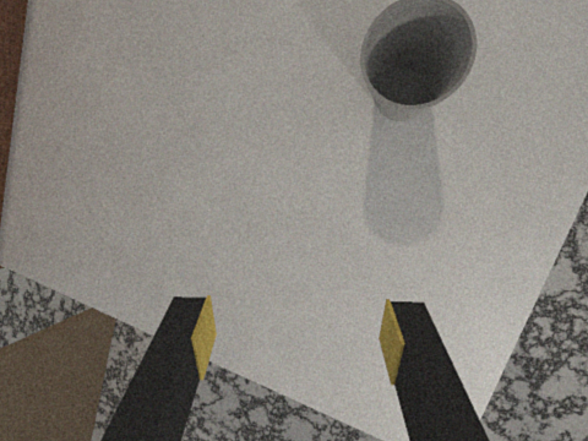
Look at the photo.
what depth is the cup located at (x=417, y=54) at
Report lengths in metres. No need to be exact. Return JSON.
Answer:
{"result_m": 0.30}
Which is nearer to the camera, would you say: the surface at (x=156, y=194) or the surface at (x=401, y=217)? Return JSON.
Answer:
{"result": "surface at (x=401, y=217)"}
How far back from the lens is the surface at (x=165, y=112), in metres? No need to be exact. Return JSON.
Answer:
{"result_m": 0.40}
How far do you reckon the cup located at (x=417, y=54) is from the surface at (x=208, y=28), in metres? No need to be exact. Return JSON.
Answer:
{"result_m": 0.24}
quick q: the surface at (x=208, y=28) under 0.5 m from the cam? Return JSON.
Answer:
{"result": true}
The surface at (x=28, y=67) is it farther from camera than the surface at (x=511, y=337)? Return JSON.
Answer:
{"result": true}
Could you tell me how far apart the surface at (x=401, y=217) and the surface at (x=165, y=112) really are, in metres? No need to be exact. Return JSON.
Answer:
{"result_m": 0.31}
